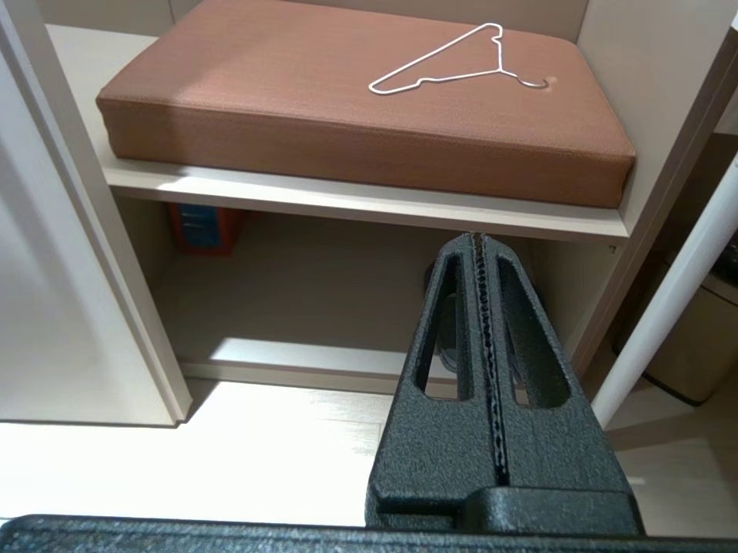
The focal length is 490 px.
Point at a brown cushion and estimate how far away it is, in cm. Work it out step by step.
Position in the image: (242, 94)
Edge pixels: (121, 70), (618, 122)
Size in the image = √((618 - 121)² + (122 - 70)²) = 500 px
True size ≈ 66.0 cm
Depth = focal length × true size / size in the image = 490 × 66.0 / 500 = 64.7 cm
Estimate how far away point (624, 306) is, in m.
0.976
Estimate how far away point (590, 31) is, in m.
0.860
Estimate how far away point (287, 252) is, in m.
1.053
